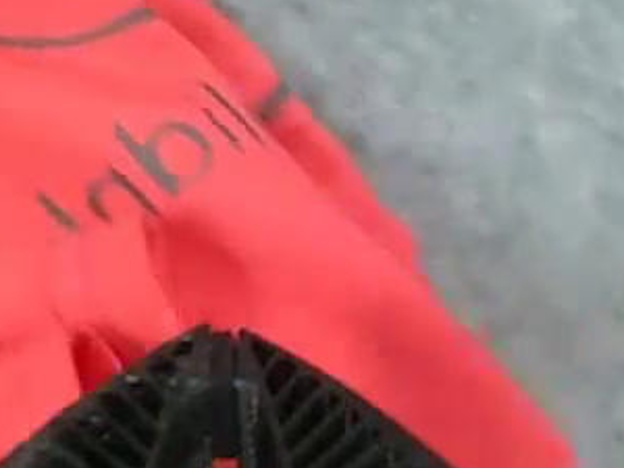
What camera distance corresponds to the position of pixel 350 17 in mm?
222

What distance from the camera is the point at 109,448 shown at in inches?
4.16

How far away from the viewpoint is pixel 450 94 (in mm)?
228

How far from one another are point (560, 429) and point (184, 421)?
16.1cm

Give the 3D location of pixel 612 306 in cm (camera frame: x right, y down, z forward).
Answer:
(7.7, 1.9, 24.5)

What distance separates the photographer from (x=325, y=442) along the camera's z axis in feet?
0.363

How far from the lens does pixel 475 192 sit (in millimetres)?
233

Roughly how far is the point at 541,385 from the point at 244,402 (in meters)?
0.144

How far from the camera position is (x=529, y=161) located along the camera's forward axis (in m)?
0.233

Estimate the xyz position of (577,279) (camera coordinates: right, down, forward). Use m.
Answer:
(0.067, 0.012, 0.241)

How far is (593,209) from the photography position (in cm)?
23.8

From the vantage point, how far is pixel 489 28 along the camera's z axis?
0.226m

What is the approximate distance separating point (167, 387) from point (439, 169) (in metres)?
0.129

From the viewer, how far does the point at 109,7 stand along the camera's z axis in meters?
0.193

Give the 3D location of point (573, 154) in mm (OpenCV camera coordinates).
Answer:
(64, -20, 234)
